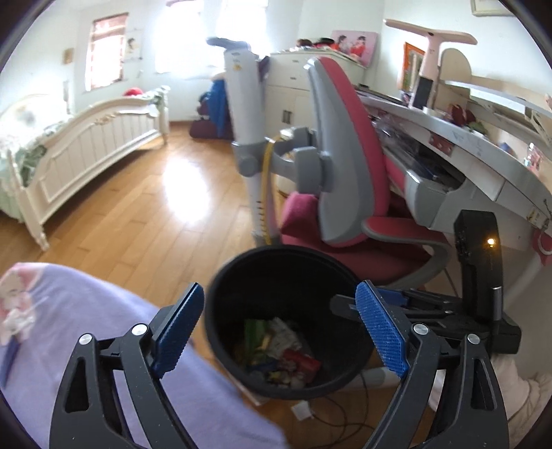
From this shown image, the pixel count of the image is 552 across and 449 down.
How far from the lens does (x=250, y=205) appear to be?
0.59m

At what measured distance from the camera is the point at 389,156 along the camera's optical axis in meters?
0.26

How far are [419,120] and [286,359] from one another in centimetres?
50.4

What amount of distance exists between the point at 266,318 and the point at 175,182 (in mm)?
1293

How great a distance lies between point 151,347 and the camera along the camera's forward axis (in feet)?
0.21

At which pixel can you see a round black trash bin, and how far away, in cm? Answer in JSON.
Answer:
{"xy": [221, 311], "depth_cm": 32.7}

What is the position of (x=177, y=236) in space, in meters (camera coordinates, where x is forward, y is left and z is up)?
(1.005, 0.507, -0.033)

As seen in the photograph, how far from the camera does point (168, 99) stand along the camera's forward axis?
8.279 feet

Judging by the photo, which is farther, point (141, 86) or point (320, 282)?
point (141, 86)

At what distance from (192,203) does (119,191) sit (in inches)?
26.73

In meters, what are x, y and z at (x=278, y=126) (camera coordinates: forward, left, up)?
(2.067, -0.010, 1.091)

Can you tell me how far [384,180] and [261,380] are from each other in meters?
0.47

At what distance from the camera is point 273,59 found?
1.71 metres

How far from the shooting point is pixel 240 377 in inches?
8.22

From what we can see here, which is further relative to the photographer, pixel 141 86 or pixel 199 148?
pixel 141 86

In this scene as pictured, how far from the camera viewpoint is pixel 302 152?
376 millimetres

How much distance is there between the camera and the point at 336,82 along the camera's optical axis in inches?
9.93

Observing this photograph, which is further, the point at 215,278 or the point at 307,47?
the point at 307,47
